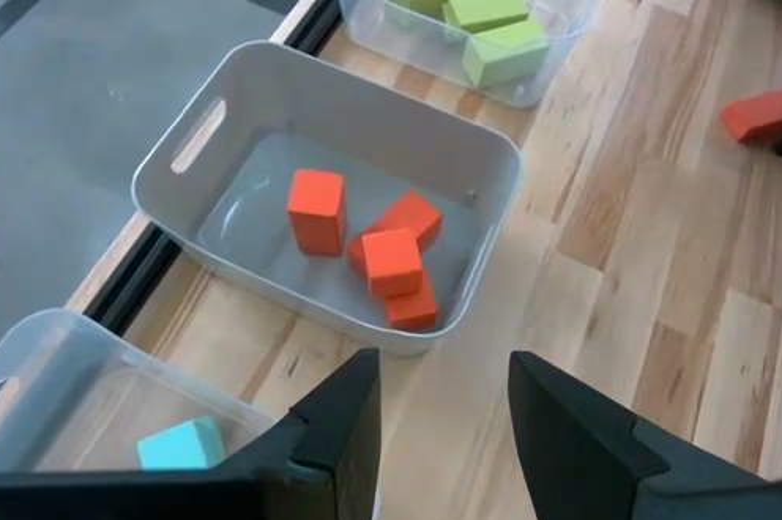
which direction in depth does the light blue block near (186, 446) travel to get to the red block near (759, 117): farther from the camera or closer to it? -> farther
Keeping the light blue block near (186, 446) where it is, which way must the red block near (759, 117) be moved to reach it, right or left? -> left
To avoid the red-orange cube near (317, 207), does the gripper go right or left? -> right
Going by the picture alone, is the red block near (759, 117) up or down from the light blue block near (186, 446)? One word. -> up
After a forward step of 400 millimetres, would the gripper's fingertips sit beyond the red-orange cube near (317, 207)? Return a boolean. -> true
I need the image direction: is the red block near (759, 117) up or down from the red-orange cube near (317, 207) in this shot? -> up
